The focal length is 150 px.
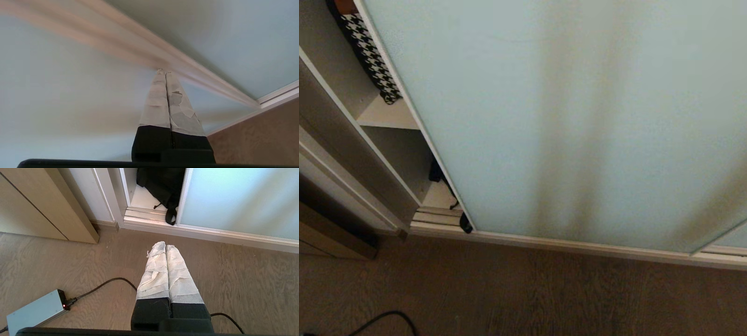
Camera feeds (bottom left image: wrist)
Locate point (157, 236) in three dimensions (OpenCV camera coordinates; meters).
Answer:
(0.039, -0.099, 0.846)

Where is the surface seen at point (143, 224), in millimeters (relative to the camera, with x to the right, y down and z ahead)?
(-35, -156, 816)

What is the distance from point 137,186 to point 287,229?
78.0 cm

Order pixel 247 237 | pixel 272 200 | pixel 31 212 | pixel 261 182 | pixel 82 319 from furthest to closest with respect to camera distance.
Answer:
1. pixel 247 237
2. pixel 82 319
3. pixel 31 212
4. pixel 272 200
5. pixel 261 182

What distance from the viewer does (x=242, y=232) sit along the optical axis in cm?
75.4

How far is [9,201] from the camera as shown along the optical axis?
55.6cm

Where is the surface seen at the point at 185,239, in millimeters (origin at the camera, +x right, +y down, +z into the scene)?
(196, -80, 835)

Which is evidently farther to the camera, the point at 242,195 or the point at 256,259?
the point at 256,259

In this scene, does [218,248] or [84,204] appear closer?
[84,204]

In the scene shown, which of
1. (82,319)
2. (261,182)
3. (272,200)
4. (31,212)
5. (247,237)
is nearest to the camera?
(261,182)

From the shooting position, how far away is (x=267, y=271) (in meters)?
0.750

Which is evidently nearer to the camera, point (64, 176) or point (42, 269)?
point (64, 176)

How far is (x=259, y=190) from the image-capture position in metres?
0.516

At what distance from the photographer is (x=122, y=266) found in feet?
2.540

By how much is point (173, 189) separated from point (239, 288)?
1.963 ft

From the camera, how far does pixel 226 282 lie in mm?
730

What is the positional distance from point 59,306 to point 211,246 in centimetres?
79.1

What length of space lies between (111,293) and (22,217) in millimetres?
518

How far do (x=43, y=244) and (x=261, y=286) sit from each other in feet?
3.785

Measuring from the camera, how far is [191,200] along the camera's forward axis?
61.2 centimetres

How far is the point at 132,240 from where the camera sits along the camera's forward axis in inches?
32.87

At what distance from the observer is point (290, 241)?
728mm

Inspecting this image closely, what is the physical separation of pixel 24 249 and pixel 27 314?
0.381m
